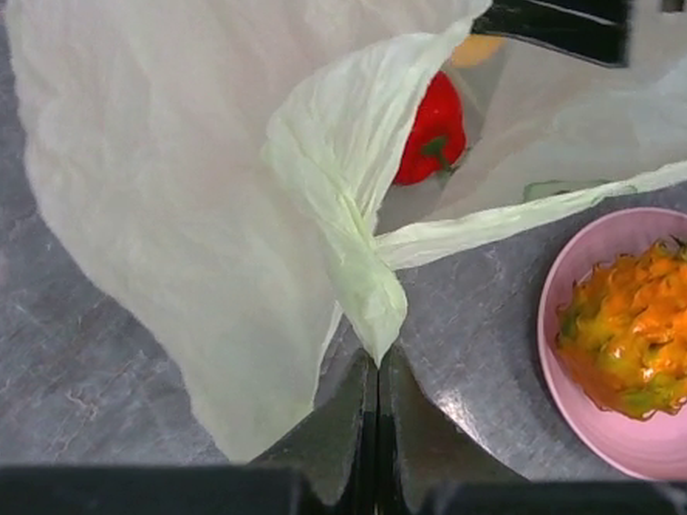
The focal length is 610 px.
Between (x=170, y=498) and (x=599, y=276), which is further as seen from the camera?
(x=599, y=276)

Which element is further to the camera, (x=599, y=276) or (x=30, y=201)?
(x=30, y=201)

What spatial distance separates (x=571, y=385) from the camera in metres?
0.41

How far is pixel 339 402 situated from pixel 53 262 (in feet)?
1.16

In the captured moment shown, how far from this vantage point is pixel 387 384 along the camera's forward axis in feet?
0.37

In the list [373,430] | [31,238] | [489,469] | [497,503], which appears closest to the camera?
[497,503]

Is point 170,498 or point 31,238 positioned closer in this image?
point 170,498

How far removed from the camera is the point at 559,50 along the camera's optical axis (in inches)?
9.84

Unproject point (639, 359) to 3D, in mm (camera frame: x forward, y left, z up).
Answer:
(335, -171, -59)

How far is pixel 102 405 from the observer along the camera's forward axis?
1.255 ft

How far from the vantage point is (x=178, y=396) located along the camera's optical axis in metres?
0.39

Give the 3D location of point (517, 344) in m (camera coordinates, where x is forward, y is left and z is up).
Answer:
(0.426, -0.125, -0.062)

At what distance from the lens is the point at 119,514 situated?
1.26 inches

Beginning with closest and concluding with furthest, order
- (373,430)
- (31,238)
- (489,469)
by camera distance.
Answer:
(489,469), (373,430), (31,238)

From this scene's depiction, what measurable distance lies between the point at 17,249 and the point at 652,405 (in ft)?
1.34

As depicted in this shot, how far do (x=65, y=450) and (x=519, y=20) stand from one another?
0.35m

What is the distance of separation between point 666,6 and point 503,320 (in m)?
0.25

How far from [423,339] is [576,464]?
5.48 inches

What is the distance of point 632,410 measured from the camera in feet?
1.17

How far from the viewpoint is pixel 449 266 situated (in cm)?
43.5

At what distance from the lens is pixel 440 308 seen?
0.43 meters

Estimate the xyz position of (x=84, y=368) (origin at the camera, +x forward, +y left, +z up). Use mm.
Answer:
(387, 162, -70)
